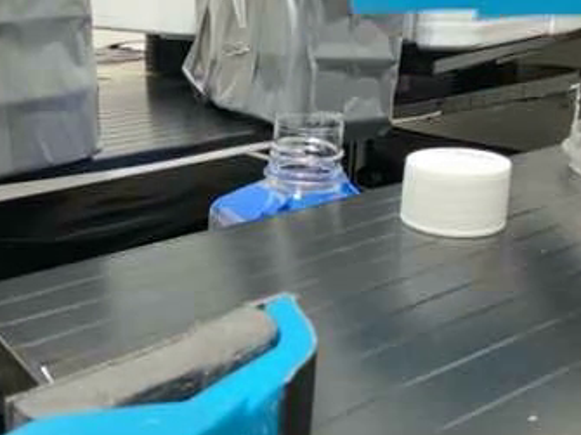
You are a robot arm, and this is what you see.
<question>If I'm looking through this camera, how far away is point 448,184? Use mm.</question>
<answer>Estimated at 288 millimetres.</answer>
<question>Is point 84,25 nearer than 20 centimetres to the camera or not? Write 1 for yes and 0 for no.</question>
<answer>0</answer>
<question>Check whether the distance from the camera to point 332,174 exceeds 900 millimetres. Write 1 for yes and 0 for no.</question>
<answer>0</answer>
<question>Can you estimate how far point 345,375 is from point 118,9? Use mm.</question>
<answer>508 millimetres</answer>
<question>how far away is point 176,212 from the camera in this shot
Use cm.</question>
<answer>It's about 71 centimetres away.</answer>
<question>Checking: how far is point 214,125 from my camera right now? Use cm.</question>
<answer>Maybe 48 centimetres.</answer>
